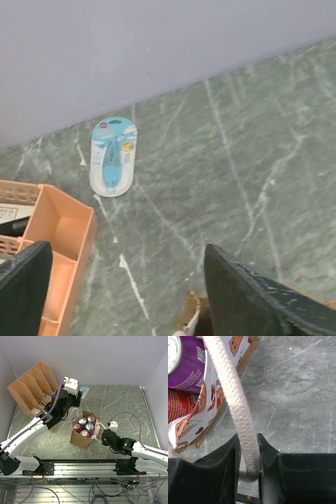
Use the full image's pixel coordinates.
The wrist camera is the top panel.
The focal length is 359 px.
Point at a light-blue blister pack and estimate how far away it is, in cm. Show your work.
Position in the image: (112, 156)
Edge pixels: (90, 155), (135, 158)
Size in pixels = sqrt((135 - 90)^2 + (158 - 155)^2) = 45 px
True size: about 7.6 cm
Distance from the camera = focal length * true size / size in pixels = 359 * 7.6 / 45 = 60.6 cm
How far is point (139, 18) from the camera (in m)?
0.53
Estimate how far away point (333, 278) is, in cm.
46.9
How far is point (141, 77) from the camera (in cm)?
62.5
